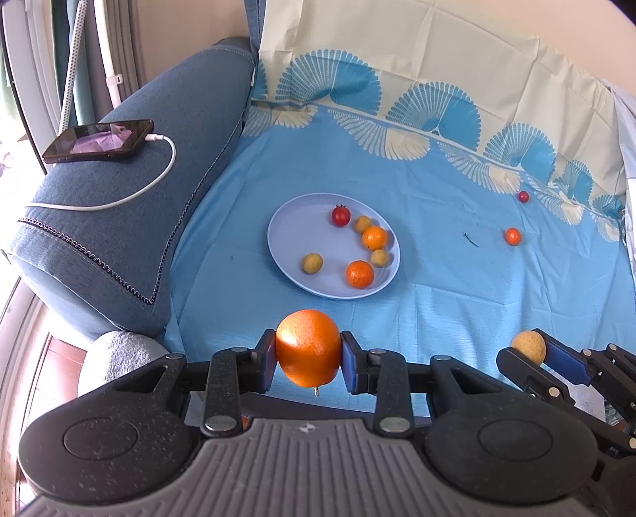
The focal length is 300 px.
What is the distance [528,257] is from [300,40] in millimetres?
709

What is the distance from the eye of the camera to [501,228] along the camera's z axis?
544 mm

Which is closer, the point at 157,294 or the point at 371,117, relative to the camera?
the point at 157,294

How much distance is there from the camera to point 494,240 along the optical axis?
0.518 m

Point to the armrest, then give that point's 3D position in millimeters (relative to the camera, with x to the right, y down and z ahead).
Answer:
(131, 223), at (-194, -47, 278)

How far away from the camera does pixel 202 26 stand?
661 millimetres

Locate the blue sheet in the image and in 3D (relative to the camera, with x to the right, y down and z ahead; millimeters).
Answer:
(457,286), at (239, 34, 437)

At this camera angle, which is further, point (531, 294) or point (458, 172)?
point (458, 172)

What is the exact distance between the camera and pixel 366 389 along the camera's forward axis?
102 millimetres

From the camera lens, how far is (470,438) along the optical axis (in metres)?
0.050

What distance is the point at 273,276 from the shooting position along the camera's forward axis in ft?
1.329

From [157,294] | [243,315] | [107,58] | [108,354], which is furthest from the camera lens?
[107,58]

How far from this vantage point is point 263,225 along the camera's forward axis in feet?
1.497

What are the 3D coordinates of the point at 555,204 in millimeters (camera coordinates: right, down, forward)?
(732, -185, 641)

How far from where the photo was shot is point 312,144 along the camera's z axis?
23.37 inches

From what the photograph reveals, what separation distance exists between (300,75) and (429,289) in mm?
557

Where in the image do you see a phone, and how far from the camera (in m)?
(99, 140), 0.279 m

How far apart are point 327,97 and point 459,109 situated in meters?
0.354

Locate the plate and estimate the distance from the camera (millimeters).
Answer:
[302,275], 408 millimeters

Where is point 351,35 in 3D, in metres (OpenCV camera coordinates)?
(0.099, -0.543, 0.536)

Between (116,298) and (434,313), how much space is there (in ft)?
1.342
